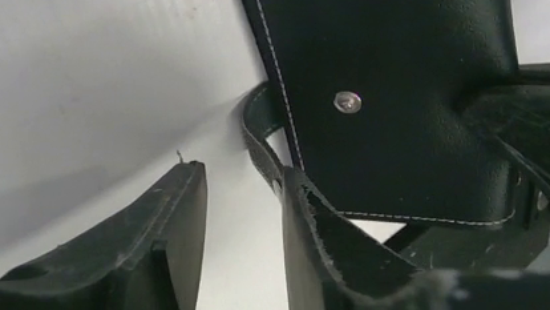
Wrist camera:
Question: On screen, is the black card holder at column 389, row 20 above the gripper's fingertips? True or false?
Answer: true

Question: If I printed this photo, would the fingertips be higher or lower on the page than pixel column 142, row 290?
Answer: higher

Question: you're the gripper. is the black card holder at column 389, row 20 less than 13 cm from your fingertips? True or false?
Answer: true

